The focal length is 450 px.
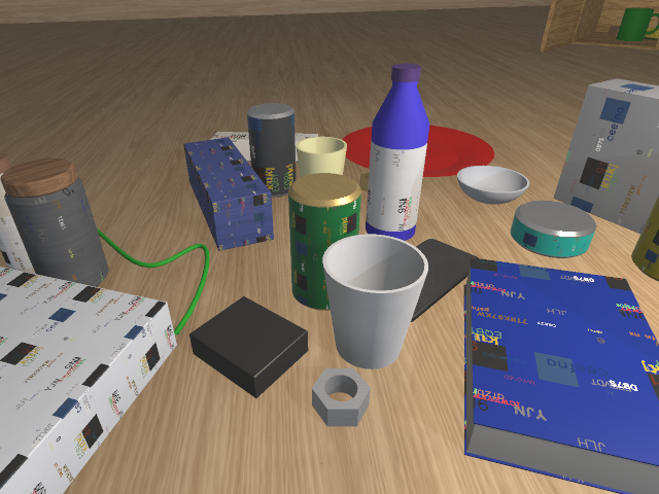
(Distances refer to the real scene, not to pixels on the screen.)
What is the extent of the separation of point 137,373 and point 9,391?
0.282 ft

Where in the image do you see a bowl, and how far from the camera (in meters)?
[492,182], 0.685 meters

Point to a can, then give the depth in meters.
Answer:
[273,145], 0.613 meters

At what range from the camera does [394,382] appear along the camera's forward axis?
0.37 m

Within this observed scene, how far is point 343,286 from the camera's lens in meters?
0.33

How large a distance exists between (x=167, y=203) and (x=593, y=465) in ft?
1.86

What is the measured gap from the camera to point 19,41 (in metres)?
2.06

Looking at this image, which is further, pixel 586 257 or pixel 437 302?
pixel 586 257

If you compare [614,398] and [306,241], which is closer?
[614,398]

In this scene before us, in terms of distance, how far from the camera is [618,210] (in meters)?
0.59

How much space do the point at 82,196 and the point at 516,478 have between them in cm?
43.7

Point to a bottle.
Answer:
(397, 157)

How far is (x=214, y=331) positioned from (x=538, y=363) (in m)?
0.26

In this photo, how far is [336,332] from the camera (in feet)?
1.25

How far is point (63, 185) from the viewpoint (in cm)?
40.3

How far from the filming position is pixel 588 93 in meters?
0.58

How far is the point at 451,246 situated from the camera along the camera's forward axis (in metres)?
0.54

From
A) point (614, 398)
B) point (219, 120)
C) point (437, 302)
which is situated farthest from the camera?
point (219, 120)

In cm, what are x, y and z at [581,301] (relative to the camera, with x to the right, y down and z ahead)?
(21.9, 4.8, 41.2)

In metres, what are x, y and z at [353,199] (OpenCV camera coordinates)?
(0.020, -0.041, 0.391)
